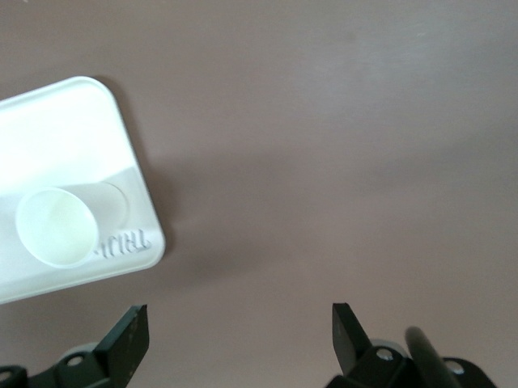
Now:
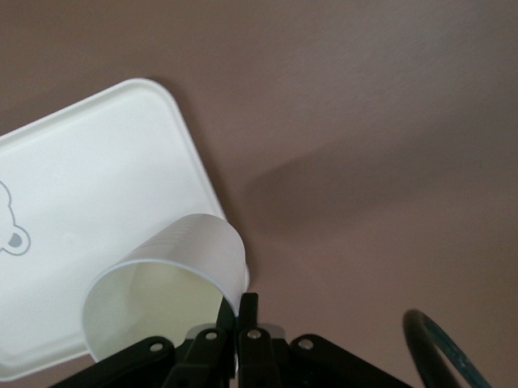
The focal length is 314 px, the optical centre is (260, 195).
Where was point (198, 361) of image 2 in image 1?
on the gripper
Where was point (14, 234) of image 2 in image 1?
out of view
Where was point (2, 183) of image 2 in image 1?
out of view
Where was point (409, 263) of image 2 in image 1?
[296, 249]
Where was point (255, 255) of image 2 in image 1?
[172, 228]
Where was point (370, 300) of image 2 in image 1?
[264, 276]
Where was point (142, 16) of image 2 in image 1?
[92, 26]
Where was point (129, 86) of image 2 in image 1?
[78, 81]
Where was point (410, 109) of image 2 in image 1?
[301, 123]
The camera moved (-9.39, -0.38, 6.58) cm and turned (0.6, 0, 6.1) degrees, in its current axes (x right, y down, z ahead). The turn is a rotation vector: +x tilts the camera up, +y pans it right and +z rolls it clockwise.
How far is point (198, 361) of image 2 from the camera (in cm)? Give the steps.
In image 1: it moves with the camera, so can't triangulate
Depth by eye ~ 9.7 cm
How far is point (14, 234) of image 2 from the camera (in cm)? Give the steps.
In image 1: out of view, so can't triangulate
Depth by eye ~ 30.3 cm
